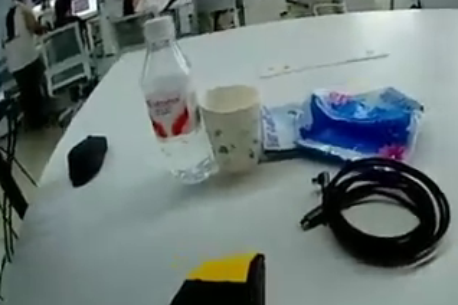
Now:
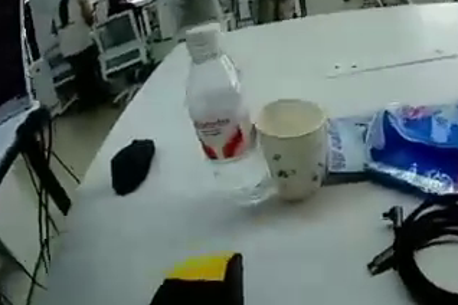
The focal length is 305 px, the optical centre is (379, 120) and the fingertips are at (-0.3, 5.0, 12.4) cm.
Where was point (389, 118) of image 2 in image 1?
[316, 101]
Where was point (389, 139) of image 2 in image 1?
[316, 119]
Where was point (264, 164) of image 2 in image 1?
[207, 143]
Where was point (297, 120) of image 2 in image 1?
[236, 99]
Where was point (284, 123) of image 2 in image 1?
[225, 101]
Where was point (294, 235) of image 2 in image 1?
[235, 203]
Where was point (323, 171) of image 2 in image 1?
[258, 149]
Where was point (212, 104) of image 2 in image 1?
[164, 85]
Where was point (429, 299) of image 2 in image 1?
[359, 248]
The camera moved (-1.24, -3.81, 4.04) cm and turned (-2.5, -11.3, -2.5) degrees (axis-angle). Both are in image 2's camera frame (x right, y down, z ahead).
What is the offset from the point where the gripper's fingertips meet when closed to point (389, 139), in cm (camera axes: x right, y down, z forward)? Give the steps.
Same point in image 1: (316, 119)
Lens distortion: small
With the camera's turn undone = (316, 119) rotated by (2.5, 11.3, 2.5) degrees = (377, 104)
Parallax in y = 104 - 139 = -35 px
Pixels from centre = 104 - 120 = -16 px
Depth = (focal length · move down - pixels from centre · move ahead) / parallax = (305 · (-3.81) - (-16) · 4.04) / (-35) = (-1162.05 - (-64.64)) / (-35) = -1097.41 / (-35) = 31.4 cm
Right of the camera = (x - centre x) · depth / focal length = (389 - 379) · 31.4 / 305 = 1.0 cm
Down from the camera = (y - centre y) · depth / focal length = (139 - 120) · 31.4 / 305 = 2.0 cm
Offset = (right, down, depth) - fingertips = (1.0, 2.0, 31.4) - (-0.3, 5.0, 12.4) = (1.3, -3.0, 19.0) cm
Between the fingers? no
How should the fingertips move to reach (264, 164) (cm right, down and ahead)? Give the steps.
Same point in image 1: (207, 143)
Lens distortion: noticeable, but triangulation still works here
With the camera's turn undone = (207, 143) rotated by (2.5, 11.3, 2.5) degrees = (279, 123)
Parallax in y = 123 - 164 = -41 px
Pixels from centre = 123 - 120 = 3 px
Depth = (focal length · move down - pixels from centre · move ahead) / parallax = (305 · (-3.81) - 3 · 4.04) / (-41) = (-1162.05 - 12.12) / (-41) = -1174.17 / (-41) = 28.6 cm
Right of the camera ≈ -11.4 cm
Down from the camera ≈ 4.4 cm
Offset = (right, down, depth) - fingertips = (-11.4, 4.4, 28.6) - (-0.3, 5.0, 12.4) = (-11.1, -0.6, 16.2) cm
Between the fingers? no
